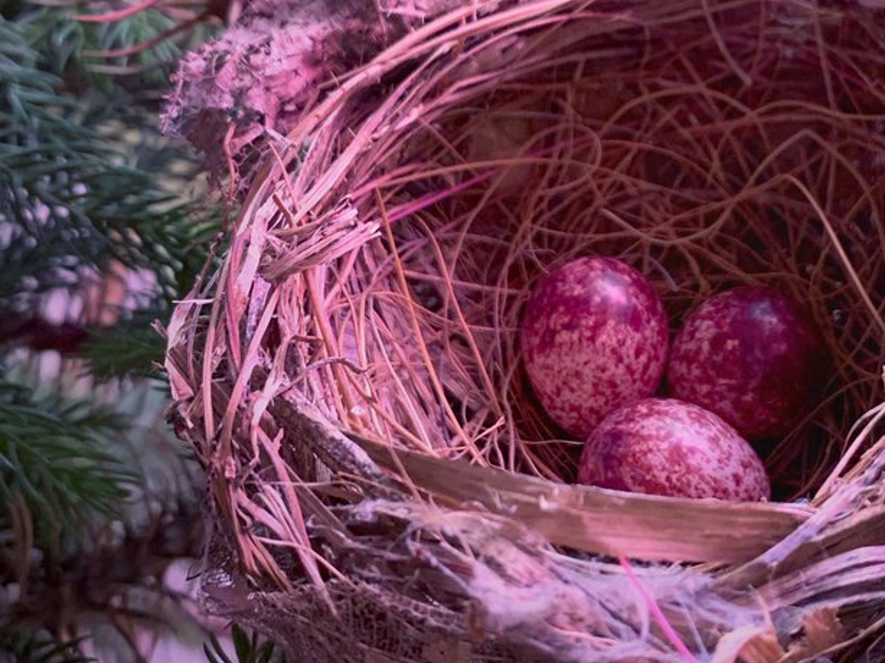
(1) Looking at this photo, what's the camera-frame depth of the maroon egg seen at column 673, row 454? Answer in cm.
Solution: 18.6 cm.
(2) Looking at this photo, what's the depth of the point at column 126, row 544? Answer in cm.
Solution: 21.3 cm.
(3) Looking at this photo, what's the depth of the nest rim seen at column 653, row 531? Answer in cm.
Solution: 14.8 cm.
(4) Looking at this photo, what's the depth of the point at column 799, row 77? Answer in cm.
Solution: 21.6 cm.
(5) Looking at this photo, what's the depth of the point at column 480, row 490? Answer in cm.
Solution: 15.3 cm.
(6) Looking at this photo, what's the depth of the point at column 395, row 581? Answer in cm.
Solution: 14.7 cm.
